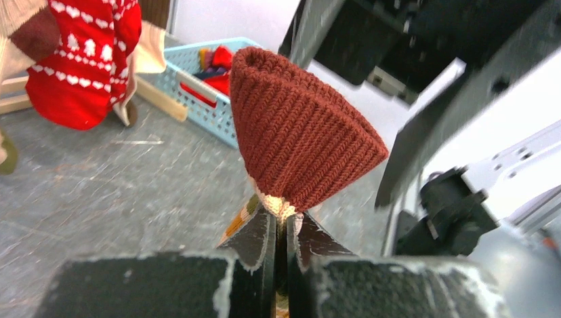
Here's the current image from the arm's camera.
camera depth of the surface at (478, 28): 5.7 inches
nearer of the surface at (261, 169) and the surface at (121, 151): The surface at (261, 169)
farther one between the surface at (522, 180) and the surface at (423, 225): The surface at (423, 225)
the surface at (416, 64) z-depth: 7.0 inches
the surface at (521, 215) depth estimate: 24.9 inches
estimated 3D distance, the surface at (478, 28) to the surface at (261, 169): 5.3 inches
